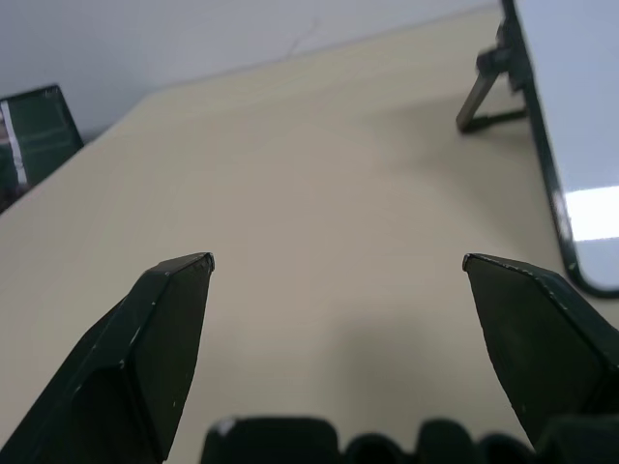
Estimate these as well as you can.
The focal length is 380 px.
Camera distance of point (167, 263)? 8.9 cm.
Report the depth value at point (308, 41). 64.1 cm.
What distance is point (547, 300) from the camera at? 7.0 cm.
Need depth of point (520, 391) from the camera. 7.8 cm.
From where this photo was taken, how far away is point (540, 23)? 20.5 cm.
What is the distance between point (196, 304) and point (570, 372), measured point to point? 7.7 cm.
